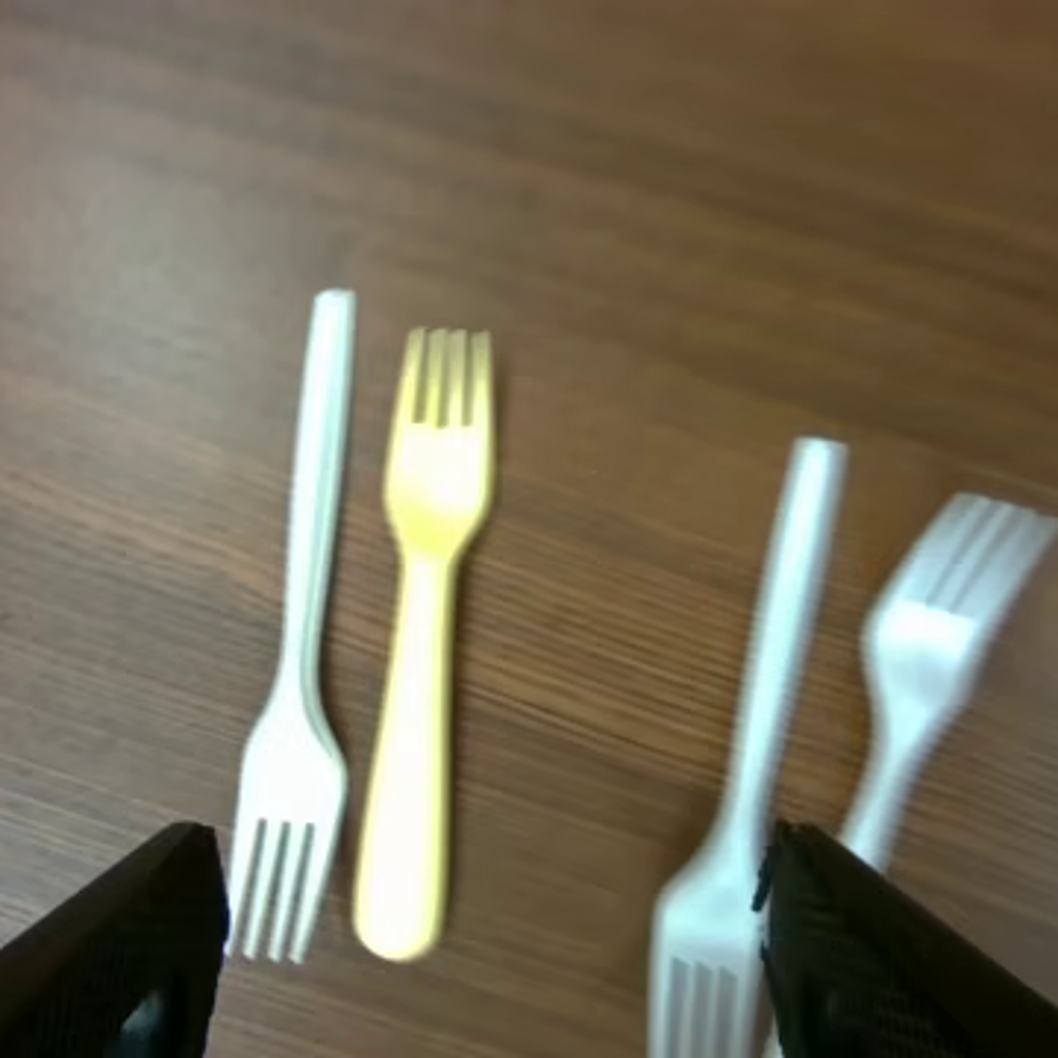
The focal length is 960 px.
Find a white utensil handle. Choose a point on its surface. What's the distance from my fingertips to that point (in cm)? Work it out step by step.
Where the fingertips would meet: pixel (495, 869), depth ≈ 9.5 cm
White utensil handle: pixel (812, 486), depth ≈ 24.8 cm
Forward = object depth − fingertip depth = 24.8 − 9.5 = 15.3 cm
Right of the fingertips ≈ 8.1 cm
Down from the fingertips ≈ -4.5 cm
Distance = √(forward² + right² + down²) = √(15.3² + 8.1² + (-4.5)²) = 17.9 cm
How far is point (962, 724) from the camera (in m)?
0.25
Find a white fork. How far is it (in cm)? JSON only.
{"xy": [289, 806], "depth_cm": 24.9}
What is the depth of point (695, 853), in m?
0.25
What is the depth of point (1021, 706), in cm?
24.7
